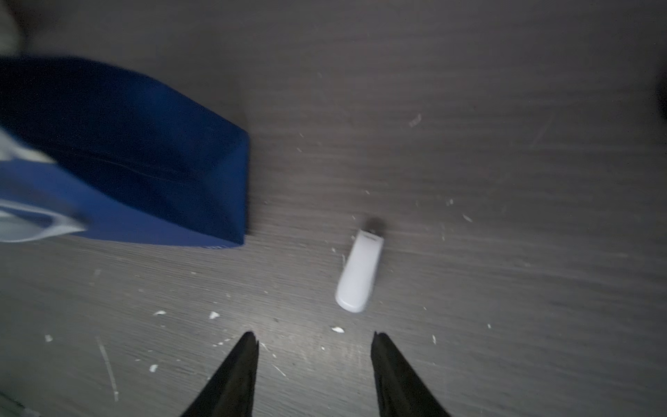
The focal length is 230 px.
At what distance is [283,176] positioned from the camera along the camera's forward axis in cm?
22.7

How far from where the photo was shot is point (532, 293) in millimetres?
170

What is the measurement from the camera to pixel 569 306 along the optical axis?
16.4cm

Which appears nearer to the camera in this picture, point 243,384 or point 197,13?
point 243,384

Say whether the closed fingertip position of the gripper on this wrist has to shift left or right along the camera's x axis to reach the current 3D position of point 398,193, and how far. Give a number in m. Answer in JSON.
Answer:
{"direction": "right", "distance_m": 0.063}

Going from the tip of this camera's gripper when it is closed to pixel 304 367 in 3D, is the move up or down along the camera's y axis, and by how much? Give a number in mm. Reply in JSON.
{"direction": "down", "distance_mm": 87}

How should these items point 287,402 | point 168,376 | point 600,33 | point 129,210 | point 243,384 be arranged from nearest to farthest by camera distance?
point 243,384, point 129,210, point 600,33, point 287,402, point 168,376

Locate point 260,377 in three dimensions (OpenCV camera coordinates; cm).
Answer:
(-6.2, 15.5, 23.1)

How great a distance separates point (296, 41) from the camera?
0.23 meters

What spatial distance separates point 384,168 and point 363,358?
0.15 metres

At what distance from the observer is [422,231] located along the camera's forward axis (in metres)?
0.19

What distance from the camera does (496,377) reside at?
0.576 ft

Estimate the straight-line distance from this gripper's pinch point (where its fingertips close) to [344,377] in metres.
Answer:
0.14

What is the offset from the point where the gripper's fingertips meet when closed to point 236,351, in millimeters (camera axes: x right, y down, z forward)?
(-31, -5, -15)

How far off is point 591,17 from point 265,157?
0.27m

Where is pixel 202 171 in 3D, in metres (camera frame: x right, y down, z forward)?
(-0.100, -0.030, 0.192)

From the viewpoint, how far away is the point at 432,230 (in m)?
0.19

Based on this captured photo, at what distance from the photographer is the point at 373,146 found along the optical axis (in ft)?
0.67

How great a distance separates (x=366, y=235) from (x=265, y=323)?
0.436 feet

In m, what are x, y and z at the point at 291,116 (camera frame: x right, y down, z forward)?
(-0.031, -0.084, 0.227)

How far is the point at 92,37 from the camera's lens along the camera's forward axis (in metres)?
0.31

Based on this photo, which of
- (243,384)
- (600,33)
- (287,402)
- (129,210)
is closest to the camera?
(243,384)

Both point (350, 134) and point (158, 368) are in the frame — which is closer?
point (350, 134)

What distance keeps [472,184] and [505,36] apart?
10.9 centimetres

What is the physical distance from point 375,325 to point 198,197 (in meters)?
0.18

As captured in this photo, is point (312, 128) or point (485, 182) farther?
point (312, 128)

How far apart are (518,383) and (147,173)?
0.974 feet
